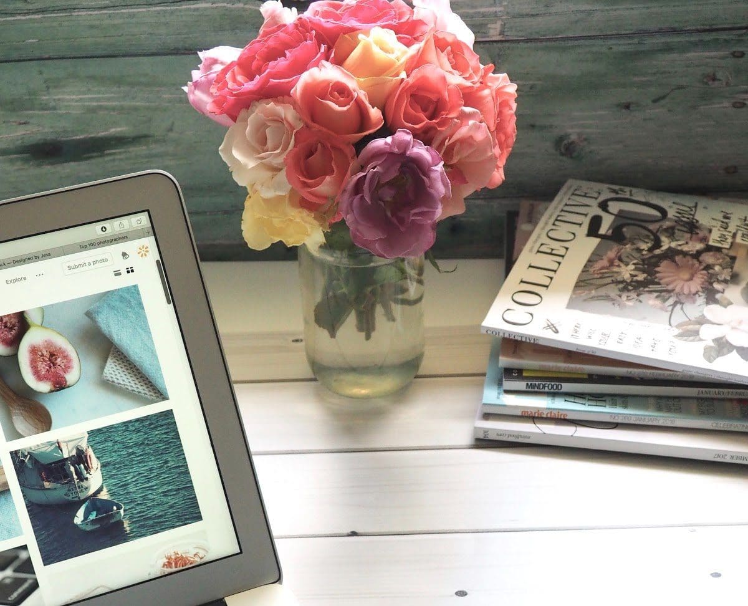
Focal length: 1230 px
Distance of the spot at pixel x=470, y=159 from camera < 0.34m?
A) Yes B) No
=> B)
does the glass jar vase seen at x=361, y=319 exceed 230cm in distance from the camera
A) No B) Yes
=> A)
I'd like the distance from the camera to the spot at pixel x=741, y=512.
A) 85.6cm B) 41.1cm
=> A)
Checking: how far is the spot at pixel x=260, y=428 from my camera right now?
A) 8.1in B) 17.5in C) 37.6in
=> C)
